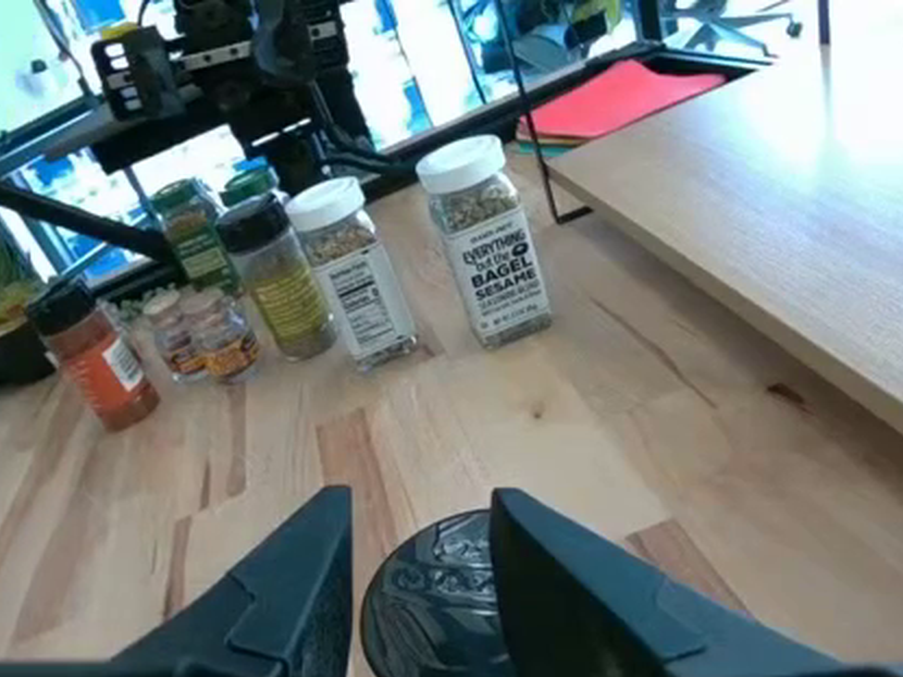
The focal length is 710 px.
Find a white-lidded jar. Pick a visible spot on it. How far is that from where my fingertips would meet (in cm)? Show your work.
Where the fingertips would meet: pixel (427, 517), depth ≈ 10.9 cm
White-lidded jar: pixel (499, 251), depth ≈ 37.2 cm
Ahead = object depth - fingertip depth = 37.2 - 10.9 = 26.3 cm
Right of the fingertips ≈ 6.3 cm
Down from the fingertips ≈ -9.6 cm
Total distance = √(ahead² + right² + down²) = √(26.3² + 6.3² + (-9.6)²) = 28.7 cm
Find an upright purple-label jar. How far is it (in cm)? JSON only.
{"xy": [444, 621], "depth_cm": 12.2}
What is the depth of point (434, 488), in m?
0.325
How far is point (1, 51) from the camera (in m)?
3.068
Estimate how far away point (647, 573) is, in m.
0.075
